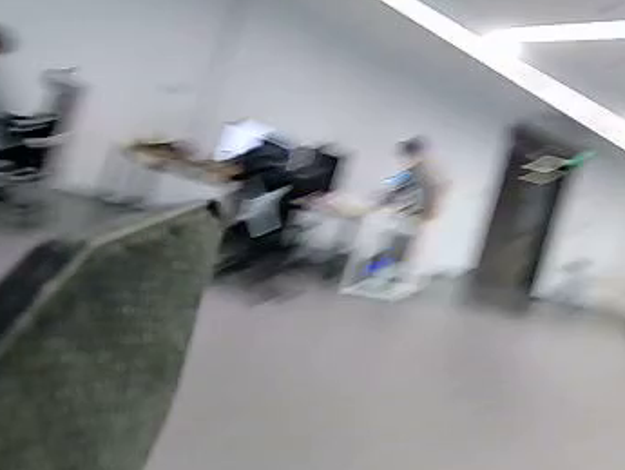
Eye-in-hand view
> Q: distance between the surface at column 71, row 456 and the surface at column 207, row 211, in inches? Digits only.
1.6
> Q: distance between the surface at column 24, row 400 and the surface at column 98, row 398, in inches? Digits only.
0.4
> Q: distance between the surface at column 211, row 242 and the surface at column 156, row 358, in inches? Digits only.
0.9
> From the camera, how far is the surface at column 71, row 456, in inches? Digits only.
2.6
> Which one is more distant from the lens: the surface at column 98, row 398 or the surface at column 211, row 242?
surface at column 211, row 242
